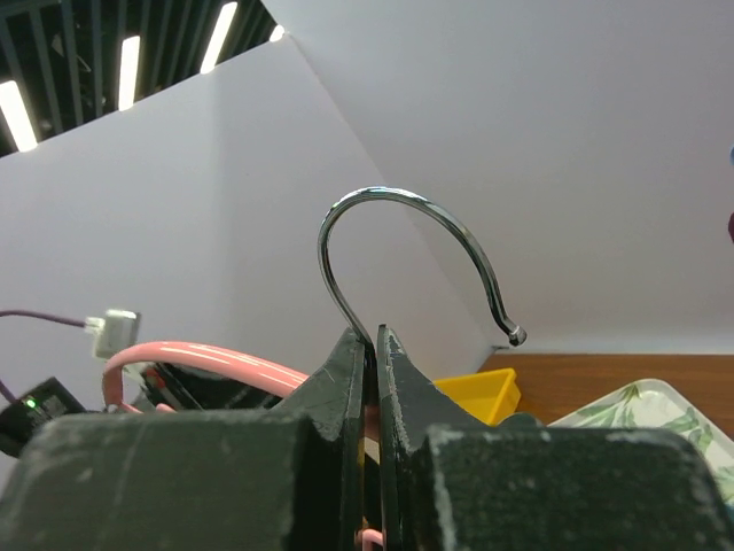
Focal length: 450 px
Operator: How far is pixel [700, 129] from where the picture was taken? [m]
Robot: 0.604 m.
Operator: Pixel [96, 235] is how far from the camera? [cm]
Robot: 78.4 cm.
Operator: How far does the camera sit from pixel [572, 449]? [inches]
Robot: 1.3 in.
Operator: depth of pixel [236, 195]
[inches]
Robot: 36.2 in.
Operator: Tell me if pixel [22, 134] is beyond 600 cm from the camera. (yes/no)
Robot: No.
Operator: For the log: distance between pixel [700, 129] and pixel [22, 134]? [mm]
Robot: 3656 mm.
